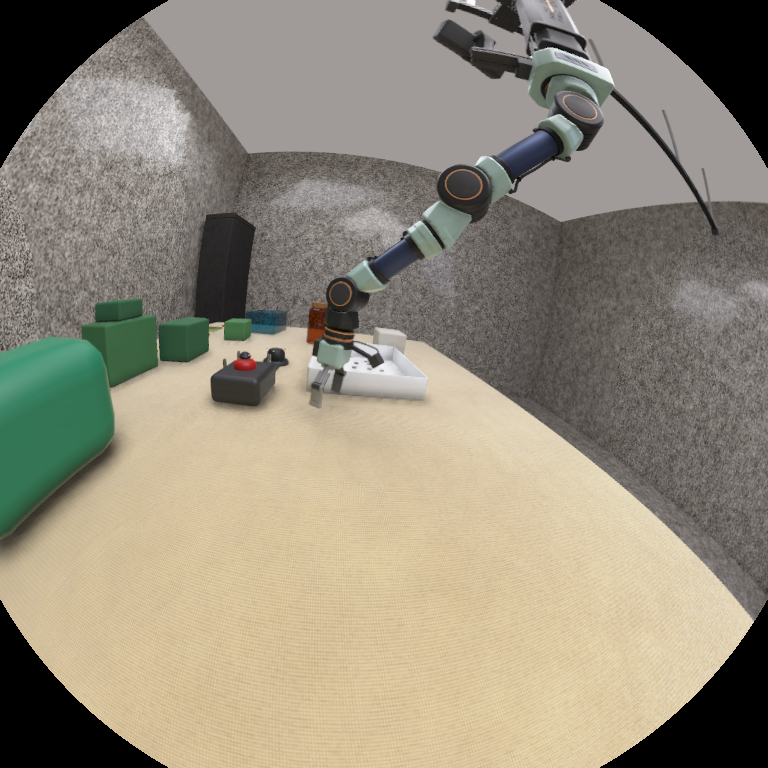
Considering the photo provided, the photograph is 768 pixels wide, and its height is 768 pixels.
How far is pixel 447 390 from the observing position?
91.0 centimetres

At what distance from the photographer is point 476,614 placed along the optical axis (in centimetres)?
18.5

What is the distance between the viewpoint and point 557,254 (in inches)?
117.44

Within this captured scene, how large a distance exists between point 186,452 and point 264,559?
25.4 centimetres

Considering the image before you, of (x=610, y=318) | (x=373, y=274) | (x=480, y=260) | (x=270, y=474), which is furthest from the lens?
(x=480, y=260)

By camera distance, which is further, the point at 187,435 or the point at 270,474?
the point at 187,435

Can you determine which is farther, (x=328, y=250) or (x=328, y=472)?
(x=328, y=250)

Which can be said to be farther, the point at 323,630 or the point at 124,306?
the point at 124,306

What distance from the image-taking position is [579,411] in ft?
8.656

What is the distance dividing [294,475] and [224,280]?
237.3cm

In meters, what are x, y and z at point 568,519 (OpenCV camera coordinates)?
(0.302, 0.222, 0.321)

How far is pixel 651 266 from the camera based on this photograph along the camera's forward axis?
152.3cm

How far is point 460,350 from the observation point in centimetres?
326.4

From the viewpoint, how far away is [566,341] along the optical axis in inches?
115.75

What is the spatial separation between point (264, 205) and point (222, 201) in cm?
52.2

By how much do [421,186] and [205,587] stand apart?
3.545 m

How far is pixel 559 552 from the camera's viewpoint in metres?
0.258

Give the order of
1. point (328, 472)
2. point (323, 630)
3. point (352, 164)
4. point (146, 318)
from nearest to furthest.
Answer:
point (323, 630), point (328, 472), point (146, 318), point (352, 164)

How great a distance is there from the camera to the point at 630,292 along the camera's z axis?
73.38 inches

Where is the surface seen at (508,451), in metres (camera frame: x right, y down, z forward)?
(0.277, 0.150, 0.534)

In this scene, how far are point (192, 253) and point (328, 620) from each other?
2785 mm

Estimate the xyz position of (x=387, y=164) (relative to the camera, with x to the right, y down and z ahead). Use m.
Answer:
(0.042, -2.607, 2.398)

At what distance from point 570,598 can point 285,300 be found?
3178mm
